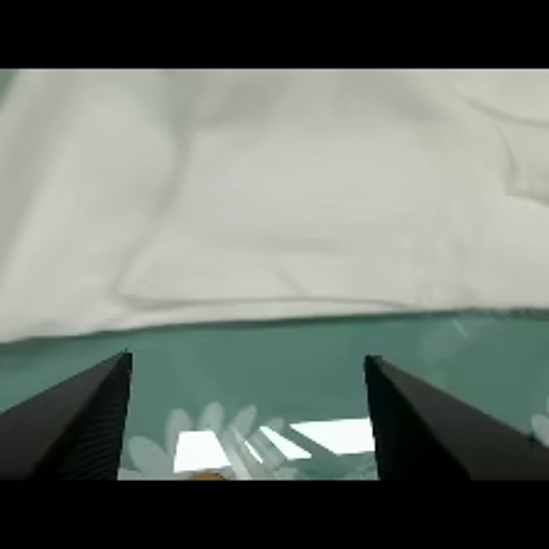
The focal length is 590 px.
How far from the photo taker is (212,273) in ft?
0.899

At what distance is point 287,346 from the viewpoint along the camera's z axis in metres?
0.306

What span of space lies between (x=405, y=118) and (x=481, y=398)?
7.86 inches

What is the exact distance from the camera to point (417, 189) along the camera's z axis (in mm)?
314

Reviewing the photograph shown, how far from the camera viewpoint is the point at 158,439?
287mm

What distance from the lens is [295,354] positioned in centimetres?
30.9

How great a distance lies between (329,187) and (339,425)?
0.456 feet

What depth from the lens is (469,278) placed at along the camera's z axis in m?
0.352

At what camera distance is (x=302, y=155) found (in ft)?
0.906

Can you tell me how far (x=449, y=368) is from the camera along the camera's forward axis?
36.7cm

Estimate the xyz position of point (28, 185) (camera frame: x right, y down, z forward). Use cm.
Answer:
(-8.8, -3.8, 22.7)

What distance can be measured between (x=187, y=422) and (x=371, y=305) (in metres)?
0.117

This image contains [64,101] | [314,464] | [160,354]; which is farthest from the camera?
[314,464]

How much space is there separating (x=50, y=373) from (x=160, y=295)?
58mm

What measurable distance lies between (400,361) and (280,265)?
0.351ft

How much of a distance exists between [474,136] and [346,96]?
0.286ft

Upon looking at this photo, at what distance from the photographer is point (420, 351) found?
1.152ft

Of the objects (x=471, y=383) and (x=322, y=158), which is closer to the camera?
(x=322, y=158)

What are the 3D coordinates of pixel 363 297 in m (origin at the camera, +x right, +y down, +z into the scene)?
(0.059, 0.007, 0.320)

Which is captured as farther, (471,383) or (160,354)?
(471,383)

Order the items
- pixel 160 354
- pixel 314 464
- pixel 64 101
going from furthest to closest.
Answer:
pixel 314 464
pixel 160 354
pixel 64 101

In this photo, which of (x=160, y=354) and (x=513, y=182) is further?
(x=513, y=182)

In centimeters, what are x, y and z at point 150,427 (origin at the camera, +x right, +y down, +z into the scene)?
(-5.1, 6.9, 28.2)
